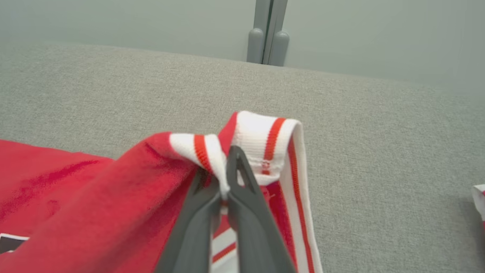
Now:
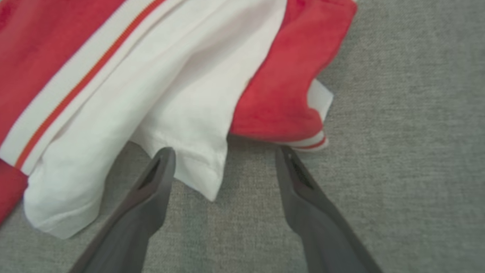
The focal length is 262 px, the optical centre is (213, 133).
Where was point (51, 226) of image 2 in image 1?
out of view
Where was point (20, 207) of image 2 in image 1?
out of view
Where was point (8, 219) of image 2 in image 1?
out of view
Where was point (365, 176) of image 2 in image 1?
out of view
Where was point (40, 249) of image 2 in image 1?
out of view
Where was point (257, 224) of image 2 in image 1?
out of view
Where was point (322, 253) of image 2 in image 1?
on the gripper
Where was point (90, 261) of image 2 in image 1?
on the gripper
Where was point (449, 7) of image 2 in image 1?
out of view
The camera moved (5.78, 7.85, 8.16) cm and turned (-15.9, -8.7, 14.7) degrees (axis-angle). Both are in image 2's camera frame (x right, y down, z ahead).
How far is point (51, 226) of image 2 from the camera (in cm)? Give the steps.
In image 1: out of view, so can't triangulate
Depth by eye ≈ 11.7 cm
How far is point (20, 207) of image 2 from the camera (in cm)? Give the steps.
In image 1: out of view, so can't triangulate
Depth by eye ≈ 14.7 cm
